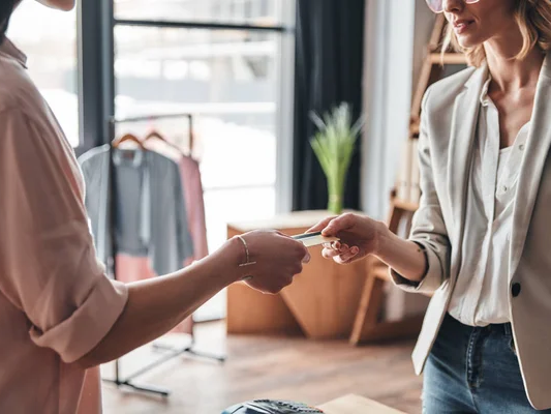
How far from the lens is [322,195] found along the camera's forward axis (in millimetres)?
4683

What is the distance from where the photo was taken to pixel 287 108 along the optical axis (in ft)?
15.3

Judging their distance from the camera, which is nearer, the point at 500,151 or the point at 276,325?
the point at 500,151

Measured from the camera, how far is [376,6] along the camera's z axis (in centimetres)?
453

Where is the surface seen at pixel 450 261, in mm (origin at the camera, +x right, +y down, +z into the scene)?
(373, 116, 1698)

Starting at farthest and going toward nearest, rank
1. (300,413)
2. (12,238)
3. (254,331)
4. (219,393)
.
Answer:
1. (254,331)
2. (219,393)
3. (300,413)
4. (12,238)

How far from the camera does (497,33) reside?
1601 millimetres

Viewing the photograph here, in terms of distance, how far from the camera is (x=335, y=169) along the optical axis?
14.2 feet

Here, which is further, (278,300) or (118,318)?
(278,300)

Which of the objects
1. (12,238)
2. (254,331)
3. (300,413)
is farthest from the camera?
(254,331)

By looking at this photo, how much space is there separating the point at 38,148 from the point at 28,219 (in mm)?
87

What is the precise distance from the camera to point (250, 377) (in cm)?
367

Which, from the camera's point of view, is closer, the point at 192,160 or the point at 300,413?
the point at 300,413

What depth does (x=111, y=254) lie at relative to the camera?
3.45 metres

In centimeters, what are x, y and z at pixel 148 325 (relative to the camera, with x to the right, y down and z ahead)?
(-17, 16, 106)

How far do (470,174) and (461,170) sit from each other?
0.02 metres

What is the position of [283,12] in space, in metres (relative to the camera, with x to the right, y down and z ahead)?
(0.05, -1.12, 4.59)

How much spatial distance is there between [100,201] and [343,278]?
4.77 feet

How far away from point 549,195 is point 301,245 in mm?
528

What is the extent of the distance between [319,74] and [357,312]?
1359 mm

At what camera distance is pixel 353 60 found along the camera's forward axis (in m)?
4.60

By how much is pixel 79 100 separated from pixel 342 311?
5.90 feet

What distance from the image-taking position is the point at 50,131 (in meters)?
0.98
